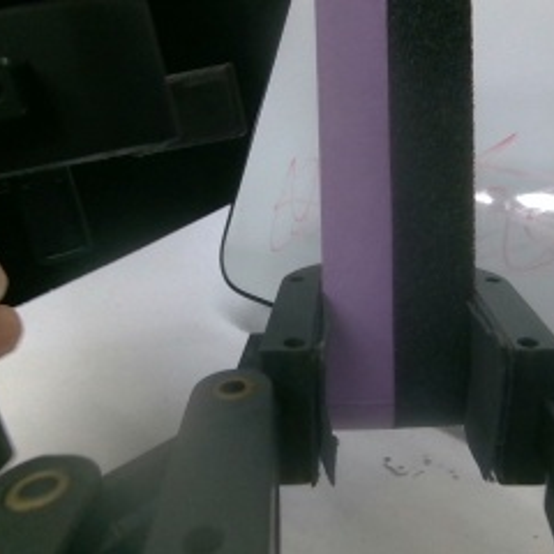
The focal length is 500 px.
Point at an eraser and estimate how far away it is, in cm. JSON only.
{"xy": [391, 174], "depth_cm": 7.7}
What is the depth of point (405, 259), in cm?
7.8
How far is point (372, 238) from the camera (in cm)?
7.8
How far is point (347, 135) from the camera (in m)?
0.077
